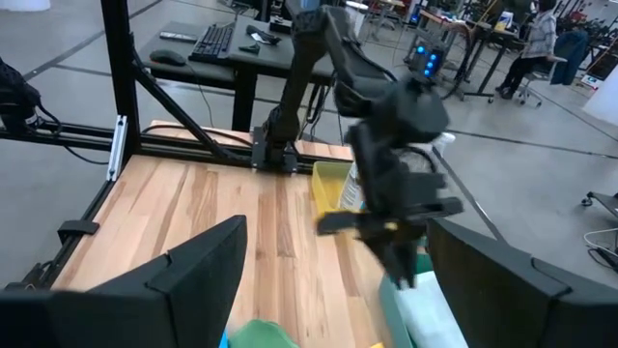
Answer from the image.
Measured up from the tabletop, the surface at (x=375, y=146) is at 34.0 centimeters.
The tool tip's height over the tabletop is 44.7 centimeters.
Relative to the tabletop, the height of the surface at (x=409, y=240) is 26.9 centimeters.
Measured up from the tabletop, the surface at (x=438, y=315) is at 7.9 centimeters.
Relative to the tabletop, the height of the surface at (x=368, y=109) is 37.0 centimeters.
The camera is 52.4 centimeters above the tabletop.
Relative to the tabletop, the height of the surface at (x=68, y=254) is 0.0 centimeters.
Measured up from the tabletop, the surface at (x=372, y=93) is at 38.2 centimeters.
